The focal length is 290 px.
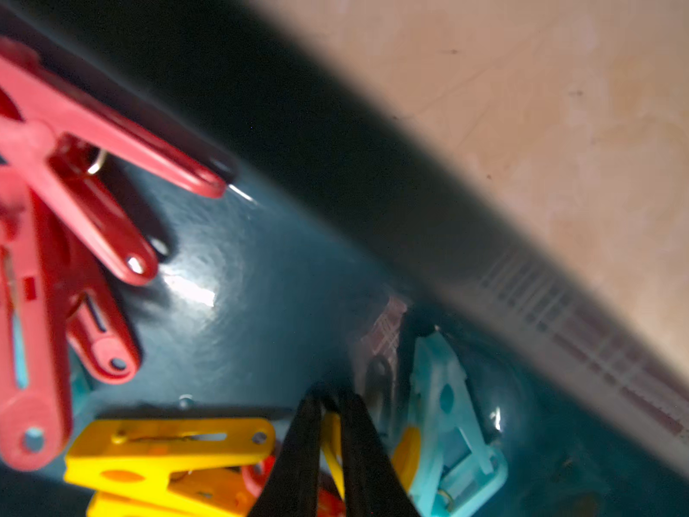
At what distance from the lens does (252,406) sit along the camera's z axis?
0.307 ft

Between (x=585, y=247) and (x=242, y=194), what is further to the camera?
(x=585, y=247)

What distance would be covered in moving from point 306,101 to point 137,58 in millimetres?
40

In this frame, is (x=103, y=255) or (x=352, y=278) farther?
(x=352, y=278)

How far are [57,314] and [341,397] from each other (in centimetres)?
7.7

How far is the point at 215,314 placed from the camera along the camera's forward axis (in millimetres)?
83

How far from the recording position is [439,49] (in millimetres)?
76

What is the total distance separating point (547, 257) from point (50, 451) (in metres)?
0.144

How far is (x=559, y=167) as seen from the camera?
0.304ft

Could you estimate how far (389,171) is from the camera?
0.083 metres

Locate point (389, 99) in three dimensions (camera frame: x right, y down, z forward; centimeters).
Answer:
(1.2, -3.9, 7.7)

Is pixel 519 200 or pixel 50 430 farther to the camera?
pixel 519 200

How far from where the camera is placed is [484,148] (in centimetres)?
8.6

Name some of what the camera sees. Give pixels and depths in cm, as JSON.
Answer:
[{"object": "yellow clothespin", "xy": [332, 440], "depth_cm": 9.1}]

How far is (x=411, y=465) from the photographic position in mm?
92

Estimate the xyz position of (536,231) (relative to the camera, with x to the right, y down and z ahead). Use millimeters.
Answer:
(62, -8, 98)

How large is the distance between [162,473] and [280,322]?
2.00 inches

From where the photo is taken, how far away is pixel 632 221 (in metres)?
0.104
